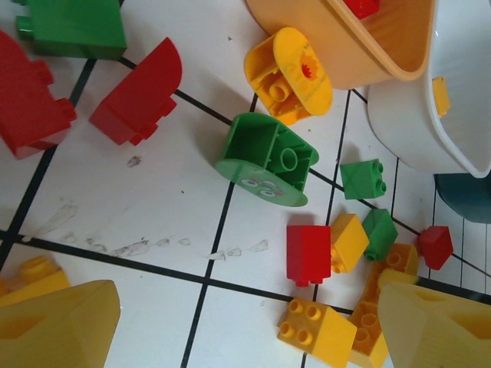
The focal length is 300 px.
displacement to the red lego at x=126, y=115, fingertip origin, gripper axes left 5.2 centimeters, up 4.2 centimeters, forward 6.1 centimeters
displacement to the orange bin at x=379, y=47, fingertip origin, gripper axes right 8.5 centimeters, up 6.6 centimeters, forward 14.6 centimeters
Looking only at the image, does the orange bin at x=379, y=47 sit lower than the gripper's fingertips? no
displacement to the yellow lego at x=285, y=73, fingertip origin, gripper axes right 2.4 centimeters, up 5.1 centimeters, forward 13.3 centimeters
